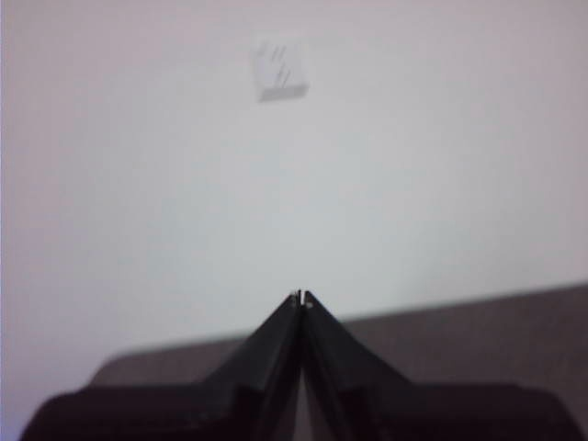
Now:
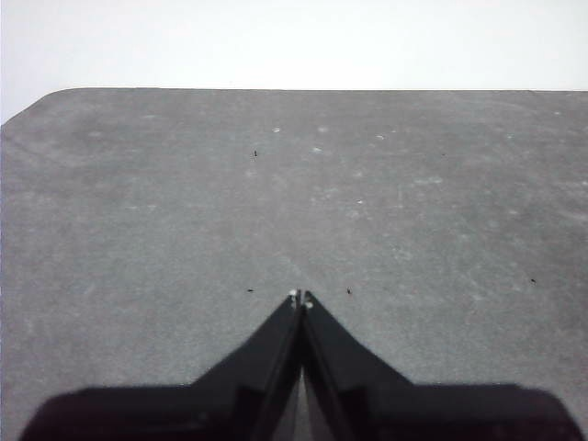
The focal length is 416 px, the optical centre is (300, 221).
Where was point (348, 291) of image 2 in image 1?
out of view
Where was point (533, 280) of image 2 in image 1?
out of view
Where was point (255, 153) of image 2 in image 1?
hidden
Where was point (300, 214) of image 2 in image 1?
out of view
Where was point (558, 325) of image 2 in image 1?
out of view
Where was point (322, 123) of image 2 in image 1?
hidden
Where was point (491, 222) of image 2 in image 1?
out of view
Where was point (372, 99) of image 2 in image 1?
[378, 330]
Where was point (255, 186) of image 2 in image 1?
out of view
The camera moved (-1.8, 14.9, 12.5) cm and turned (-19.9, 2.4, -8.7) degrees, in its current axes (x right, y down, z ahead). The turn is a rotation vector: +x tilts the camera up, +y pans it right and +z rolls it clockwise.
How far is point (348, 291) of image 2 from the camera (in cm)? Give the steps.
Same point in image 1: out of view, so can't triangulate
Depth ≈ 31.2 cm
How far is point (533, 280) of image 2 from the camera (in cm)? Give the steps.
Same point in image 1: out of view, so can't triangulate
Depth ≈ 32.9 cm
